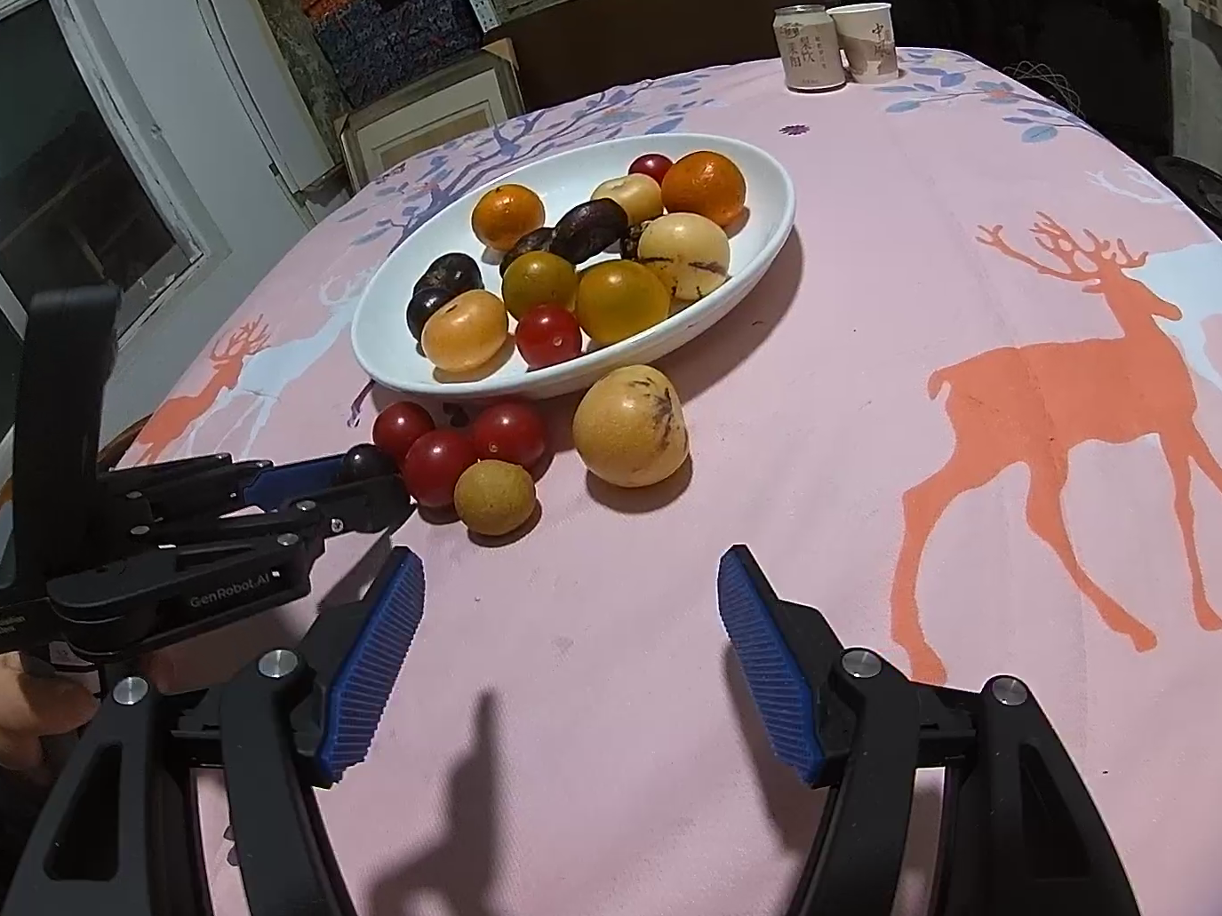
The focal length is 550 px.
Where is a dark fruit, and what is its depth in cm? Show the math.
Pixel: (596, 225)
Opposite edges: (551, 250), (623, 208)
Size in pixels = sqrt((623 - 551)^2 + (250 - 208)^2) = 83 px
True size ≈ 4.1 cm
Depth = focal length * true size / size in pixels = 550 * 4.1 / 83 = 27.2 cm
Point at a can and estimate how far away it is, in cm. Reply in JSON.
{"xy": [803, 32], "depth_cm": 40.2}
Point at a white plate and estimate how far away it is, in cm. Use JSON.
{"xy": [567, 177], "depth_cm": 37.6}
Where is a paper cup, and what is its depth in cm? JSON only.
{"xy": [863, 24], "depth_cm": 37.9}
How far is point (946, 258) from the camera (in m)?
0.214
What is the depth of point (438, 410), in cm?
26.3
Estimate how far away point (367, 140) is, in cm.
147.1
